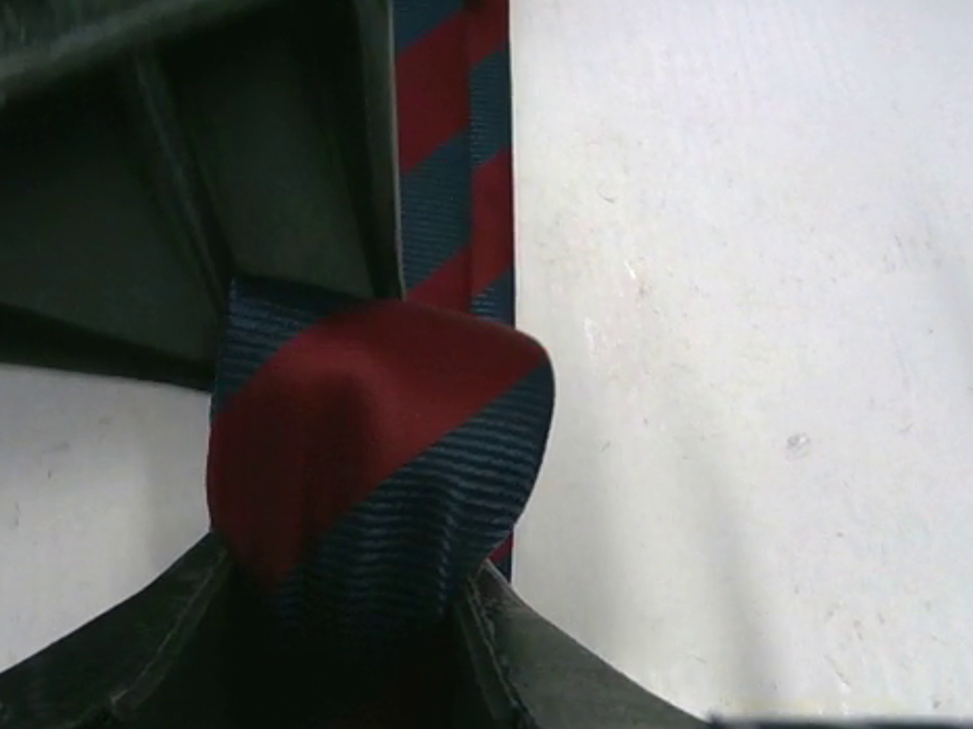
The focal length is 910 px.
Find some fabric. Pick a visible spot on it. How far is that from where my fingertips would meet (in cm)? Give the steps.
Where the fingertips would meet: at (346, 544), depth ≈ 14.9 cm
Fabric: at (385, 397), depth ≈ 11.2 cm
Forward = object depth - fingertip depth = 11.2 - 14.9 = -3.7 cm
Right of the fingertips ≈ 0.6 cm
Down from the fingertips ≈ -2.2 cm
Total distance = √(forward² + right² + down²) = √((-3.7)² + 0.6² + (-2.2)²) = 4.3 cm
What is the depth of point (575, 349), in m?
0.18
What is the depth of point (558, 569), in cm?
16.5
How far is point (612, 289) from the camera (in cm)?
18.4
